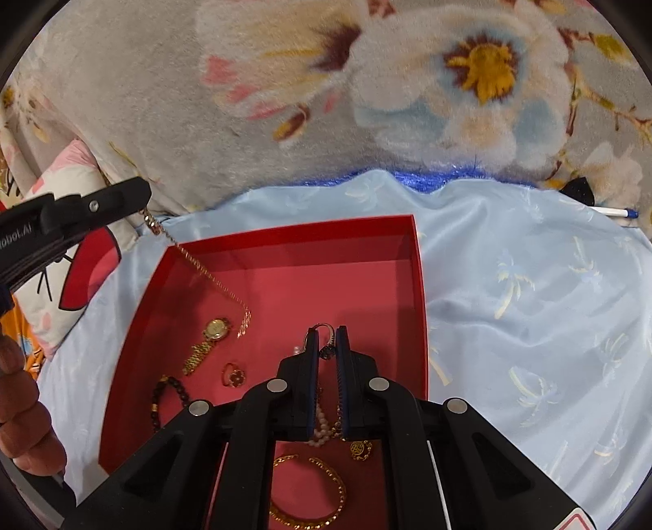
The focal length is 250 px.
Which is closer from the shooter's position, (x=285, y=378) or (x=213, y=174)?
(x=285, y=378)

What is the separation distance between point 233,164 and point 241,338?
0.22 m

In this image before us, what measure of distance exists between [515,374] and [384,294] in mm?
117

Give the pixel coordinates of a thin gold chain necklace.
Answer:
(204, 271)

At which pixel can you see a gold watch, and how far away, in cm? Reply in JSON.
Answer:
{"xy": [210, 338], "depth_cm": 19.5}

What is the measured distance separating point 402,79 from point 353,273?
175 millimetres

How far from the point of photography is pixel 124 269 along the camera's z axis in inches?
12.27

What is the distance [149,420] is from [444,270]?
11.68 inches

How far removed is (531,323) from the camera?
0.448 ft

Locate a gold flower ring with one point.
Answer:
(233,375)

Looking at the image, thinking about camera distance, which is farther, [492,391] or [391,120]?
[391,120]

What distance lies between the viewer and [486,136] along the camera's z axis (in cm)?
18.2

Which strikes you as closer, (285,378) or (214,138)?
(285,378)

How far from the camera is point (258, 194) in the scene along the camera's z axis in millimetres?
307

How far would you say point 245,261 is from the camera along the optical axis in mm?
230

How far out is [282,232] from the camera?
0.19m

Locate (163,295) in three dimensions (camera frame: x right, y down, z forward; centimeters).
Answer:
(-16.8, 2.2, 21.8)

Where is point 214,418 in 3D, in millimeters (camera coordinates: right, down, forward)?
(-35, 45, 63)

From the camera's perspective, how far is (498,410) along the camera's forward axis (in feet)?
0.39

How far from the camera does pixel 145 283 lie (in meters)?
0.28

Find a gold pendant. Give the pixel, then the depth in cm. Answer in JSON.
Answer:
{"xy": [361, 449], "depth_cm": 12.7}

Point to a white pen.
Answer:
(611, 212)

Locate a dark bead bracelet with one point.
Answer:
(167,398)
